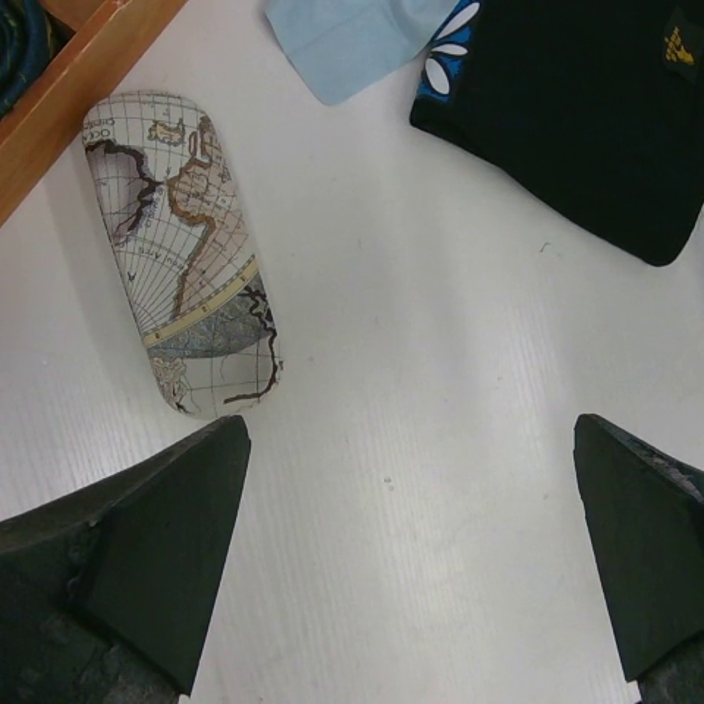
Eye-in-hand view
Projected onto the approach axis, the distance from the fingertips to the grey map-patterned case at (181, 251) comes to 11.9 cm.
To reach the grey map-patterned case at (181, 251), the hand has to go left.
